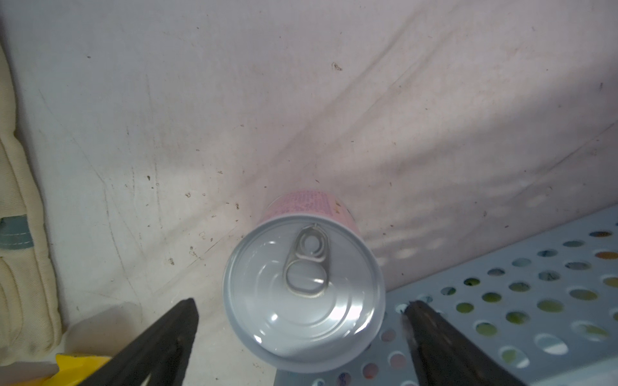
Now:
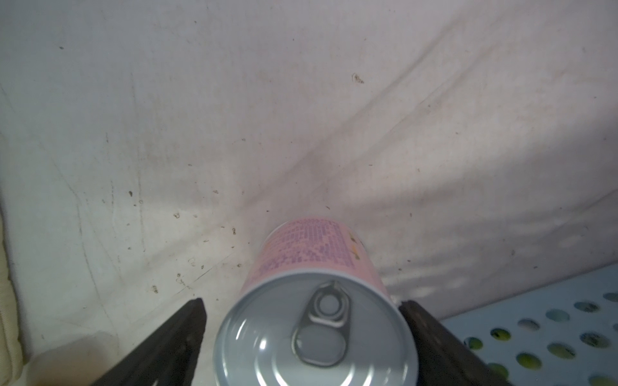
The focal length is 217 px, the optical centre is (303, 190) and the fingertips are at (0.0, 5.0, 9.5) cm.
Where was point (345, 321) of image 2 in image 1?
[325, 256]
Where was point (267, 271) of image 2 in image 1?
[261, 222]
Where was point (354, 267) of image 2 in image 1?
[332, 215]
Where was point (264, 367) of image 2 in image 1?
[263, 299]
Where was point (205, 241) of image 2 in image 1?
[213, 216]
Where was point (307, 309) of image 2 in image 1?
[294, 249]
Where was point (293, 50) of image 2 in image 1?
[280, 46]
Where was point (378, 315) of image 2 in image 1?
[351, 250]
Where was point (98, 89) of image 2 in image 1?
[120, 89]
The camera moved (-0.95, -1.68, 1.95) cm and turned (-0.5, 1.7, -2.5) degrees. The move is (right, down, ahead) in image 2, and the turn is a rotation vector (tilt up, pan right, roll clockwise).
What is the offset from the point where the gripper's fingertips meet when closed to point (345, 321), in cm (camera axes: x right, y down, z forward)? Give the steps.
Same point in image 1: (325, 256)
Lens distortion: small
Corrected for the turn = (325, 256) rotated by (0.5, -1.7, 2.5) degrees = (316, 255)
Parallax in y = 255 - 321 = -66 px
Pixels from centre = 255 - 190 = 65 px
Depth = (focal length × move down - pixels from centre × move ahead) / parallax = (217 × (-1.68) - 65 × 1.95) / (-66) = (-364.56 - 126.75) / (-66) = -491.31 / (-66) = 7.4 cm
Right of the camera ≈ 1.4 cm
Down from the camera ≈ 4.2 cm
Offset = (right, down, depth) - fingertips = (1.4, 4.2, 7.4) - (0.0, 5.0, 9.5) = (1.4, -0.8, -2.1) cm
Between the fingers? maybe
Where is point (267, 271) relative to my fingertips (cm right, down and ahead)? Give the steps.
Same point in image 1: (261, 222)
Lens distortion: small
Corrected for the turn = (261, 222) rotated by (0.5, -1.7, 2.5) degrees = (253, 218)
Parallax in y = 218 - 271 = -53 px
Pixels from centre = 218 - 190 = 28 px
Depth = (focal length × move down - pixels from centre × move ahead) / parallax = (217 × (-1.68) - 28 × 1.95) / (-53) = (-364.56 - 54.6) / (-53) = -419.16 / (-53) = 7.9 cm
Right of the camera ≈ -1.3 cm
Down from the camera ≈ 2.8 cm
Offset = (right, down, depth) - fingertips = (-1.3, 2.8, 7.9) - (0.0, 5.0, 9.5) = (-1.3, -2.2, -1.6) cm
Between the fingers? no
